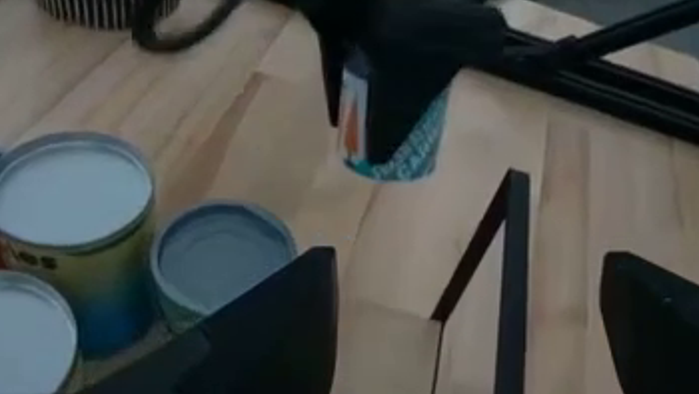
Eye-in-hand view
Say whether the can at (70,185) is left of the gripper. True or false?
True.
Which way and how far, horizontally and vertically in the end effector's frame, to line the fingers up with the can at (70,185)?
Left by 17.0cm, then down by 4.8cm.
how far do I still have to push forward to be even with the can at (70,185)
17.4cm.
